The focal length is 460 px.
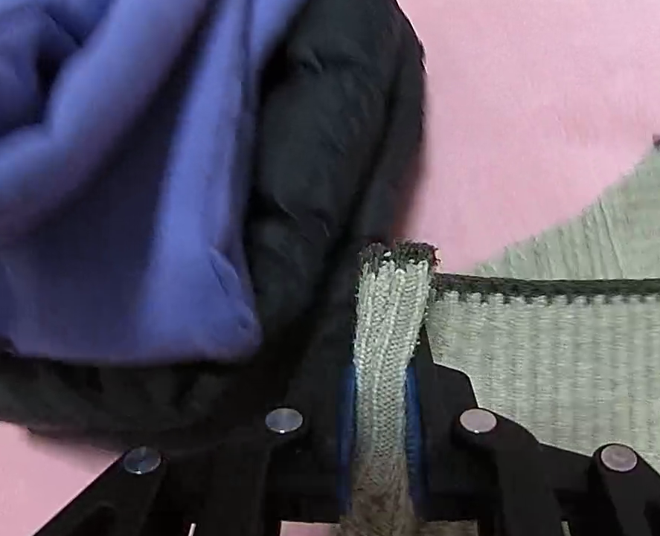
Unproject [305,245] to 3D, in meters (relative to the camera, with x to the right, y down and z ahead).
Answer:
(-0.007, -0.007, 0.136)

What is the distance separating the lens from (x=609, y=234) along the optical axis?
141mm

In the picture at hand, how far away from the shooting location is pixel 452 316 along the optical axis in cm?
14.0

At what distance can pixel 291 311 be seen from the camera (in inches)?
5.13

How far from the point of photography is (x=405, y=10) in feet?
0.984

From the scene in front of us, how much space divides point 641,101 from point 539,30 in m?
0.089

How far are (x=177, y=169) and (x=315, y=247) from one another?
49 millimetres

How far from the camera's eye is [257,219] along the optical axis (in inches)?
5.41

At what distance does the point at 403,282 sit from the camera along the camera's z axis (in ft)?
0.356

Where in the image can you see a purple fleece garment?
(74, 128)

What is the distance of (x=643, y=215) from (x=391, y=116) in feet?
0.336

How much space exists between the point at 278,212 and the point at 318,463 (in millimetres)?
83

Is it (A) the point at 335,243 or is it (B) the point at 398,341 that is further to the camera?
(A) the point at 335,243

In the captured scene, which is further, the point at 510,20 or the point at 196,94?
the point at 510,20

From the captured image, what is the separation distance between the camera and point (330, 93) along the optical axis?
157mm

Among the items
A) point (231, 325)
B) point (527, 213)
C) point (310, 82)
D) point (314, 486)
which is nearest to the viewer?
point (314, 486)

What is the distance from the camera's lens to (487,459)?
7.0 centimetres

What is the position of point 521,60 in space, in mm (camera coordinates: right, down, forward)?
(117, -125, 241)
